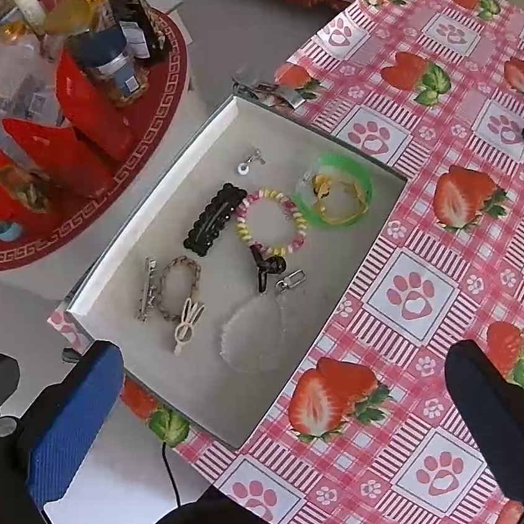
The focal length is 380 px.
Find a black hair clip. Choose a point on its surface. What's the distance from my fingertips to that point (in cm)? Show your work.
Where the fingertips would meet: pixel (286, 341), depth ~ 12.9 cm
Black hair clip: pixel (205, 230), depth ~ 36.5 cm
Ahead = object depth - fingertip depth = 36.5 - 12.9 = 23.6 cm
Right of the fingertips ~ -7.6 cm
Down from the fingertips ~ -4.1 cm
Distance = sqrt(ahead**2 + right**2 + down**2) = sqrt(23.6**2 + (-7.6)**2 + (-4.1)**2) = 25.1 cm
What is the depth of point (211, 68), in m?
1.159
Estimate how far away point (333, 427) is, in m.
0.309
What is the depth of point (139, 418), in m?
0.314
